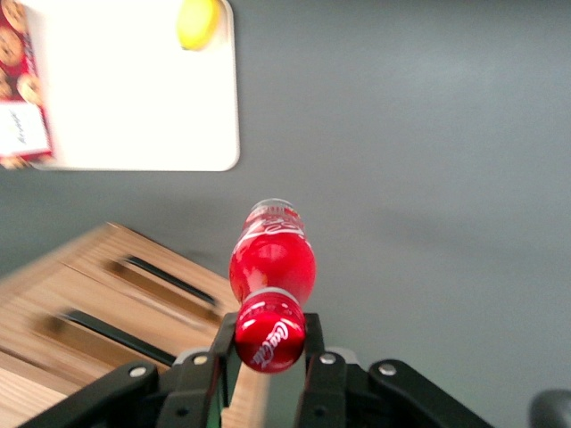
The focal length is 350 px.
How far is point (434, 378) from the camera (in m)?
0.692
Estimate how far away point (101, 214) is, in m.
0.604
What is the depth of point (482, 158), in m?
0.556
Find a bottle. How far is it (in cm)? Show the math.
Location: (272, 260)
Edges: (231, 285), (312, 285)
Apparent size = 312 - 231 = 81 px
True size ~ 4.3 cm
Distance from the camera = focal length * true size / apparent size = 350 * 4.3 / 81 = 18.6 cm
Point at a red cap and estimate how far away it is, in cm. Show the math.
Location: (270, 325)
Edges: (269, 288), (269, 373)
Apparent size = 373 - 288 = 85 px
True size ~ 3.1 cm
Distance from the camera = focal length * true size / apparent size = 350 * 3.1 / 85 = 12.8 cm
